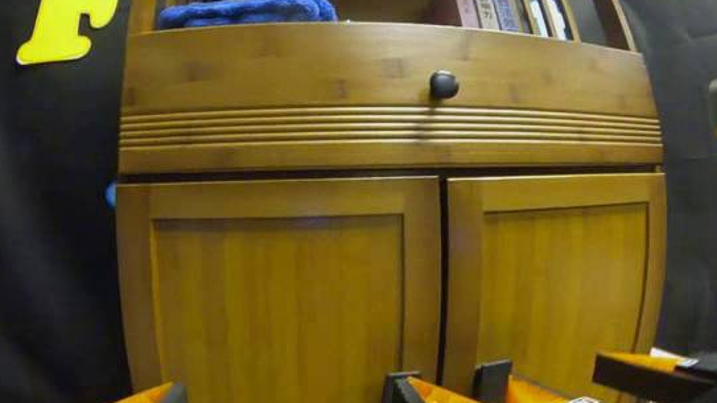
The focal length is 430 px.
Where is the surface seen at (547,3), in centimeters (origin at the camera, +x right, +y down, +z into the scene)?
(33.4, -36.7, 58.9)

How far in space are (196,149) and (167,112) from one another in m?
0.048

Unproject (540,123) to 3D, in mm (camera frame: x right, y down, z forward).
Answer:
(179, -83, 378)

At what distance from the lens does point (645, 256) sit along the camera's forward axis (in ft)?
1.326

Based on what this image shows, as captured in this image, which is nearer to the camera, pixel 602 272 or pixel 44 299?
pixel 602 272

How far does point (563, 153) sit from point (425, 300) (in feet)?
0.674

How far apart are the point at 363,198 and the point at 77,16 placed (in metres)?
0.850

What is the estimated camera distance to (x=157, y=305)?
0.323m

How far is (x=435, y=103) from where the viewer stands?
14.37 inches

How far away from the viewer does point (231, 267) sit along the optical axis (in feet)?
1.107

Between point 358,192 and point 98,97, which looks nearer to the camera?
point 358,192

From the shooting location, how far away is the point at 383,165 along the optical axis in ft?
1.162

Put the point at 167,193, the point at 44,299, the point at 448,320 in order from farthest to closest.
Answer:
1. the point at 44,299
2. the point at 448,320
3. the point at 167,193

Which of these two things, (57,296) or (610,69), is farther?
(57,296)

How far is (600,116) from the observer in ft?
1.268

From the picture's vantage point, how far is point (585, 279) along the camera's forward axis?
1.280 feet

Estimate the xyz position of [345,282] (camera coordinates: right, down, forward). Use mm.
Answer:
(-10, 78, 353)

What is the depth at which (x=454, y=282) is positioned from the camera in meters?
0.367

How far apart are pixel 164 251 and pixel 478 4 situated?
653mm

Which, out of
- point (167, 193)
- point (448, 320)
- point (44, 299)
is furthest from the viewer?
point (44, 299)

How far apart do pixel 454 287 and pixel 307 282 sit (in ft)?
0.433

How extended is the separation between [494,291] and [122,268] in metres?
0.334

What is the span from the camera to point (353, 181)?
0.351m
